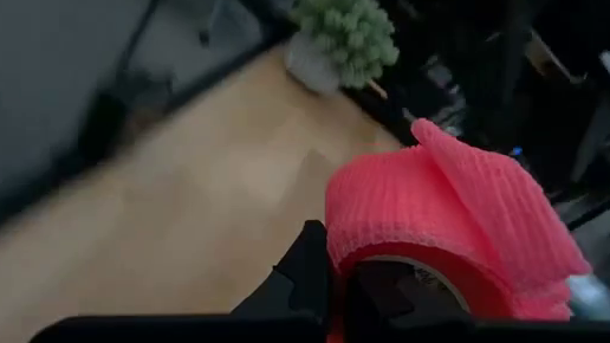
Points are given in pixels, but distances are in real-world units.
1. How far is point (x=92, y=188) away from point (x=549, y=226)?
Roughly 233 mm
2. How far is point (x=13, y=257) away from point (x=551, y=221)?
Roughly 218 mm
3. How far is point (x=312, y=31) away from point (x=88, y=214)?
Roughly 357 mm
